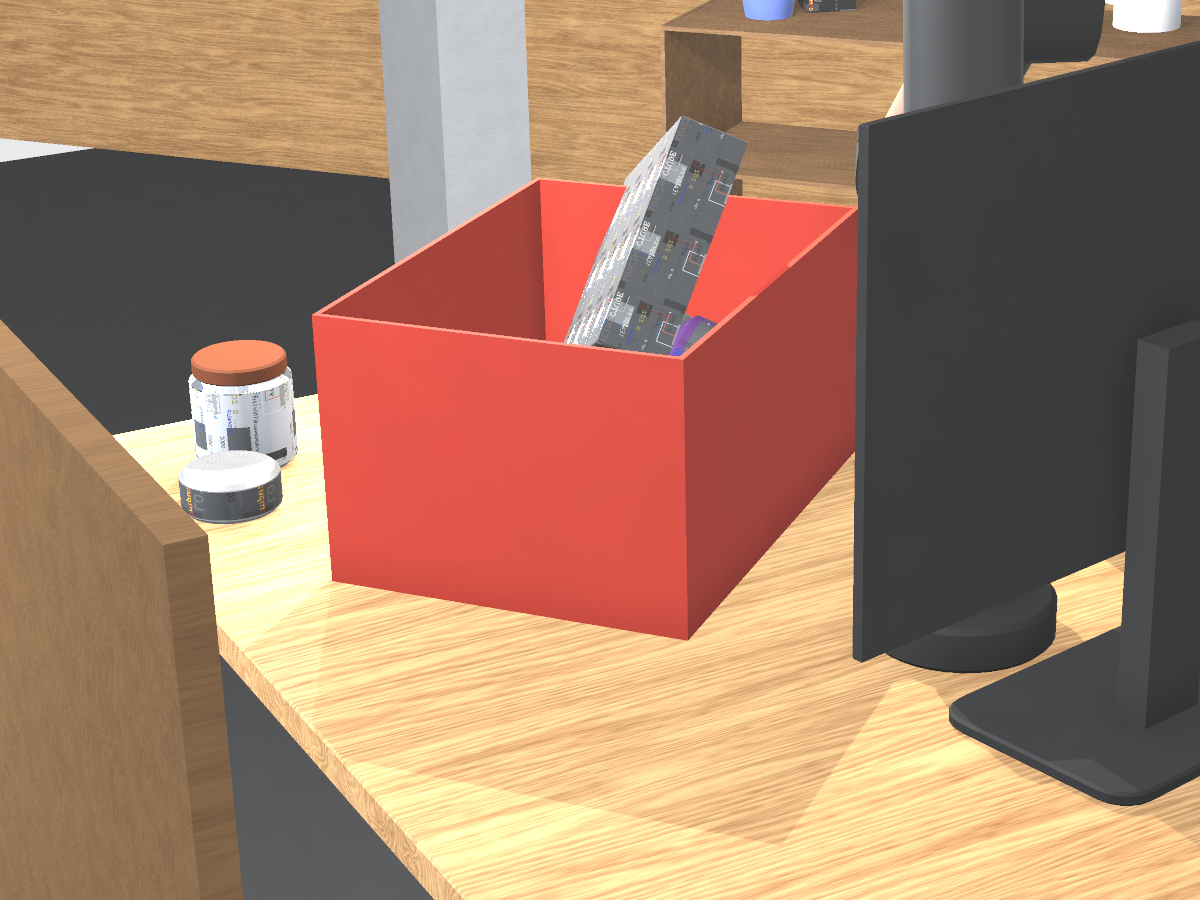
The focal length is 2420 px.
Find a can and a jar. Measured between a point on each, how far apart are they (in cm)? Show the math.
Can: pixel (230, 487), depth ≈ 199.6 cm
Jar: pixel (243, 400), depth ≈ 207.2 cm
Offset in the image plane ≈ 7.3 cm
Depth offset = 207.2 − 199.6 = 7.6 cm
Straight-line distance = √(offset in the image plane² + depth offset²) = √(7.3² + 7.6²) = 10.5 cm
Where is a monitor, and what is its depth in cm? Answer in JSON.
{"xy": [1040, 402], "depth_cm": 149.6}
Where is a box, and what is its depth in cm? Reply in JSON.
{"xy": [658, 241], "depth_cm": 187.8}
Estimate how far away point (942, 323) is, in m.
1.418
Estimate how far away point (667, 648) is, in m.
1.774
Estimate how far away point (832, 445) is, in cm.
205.5
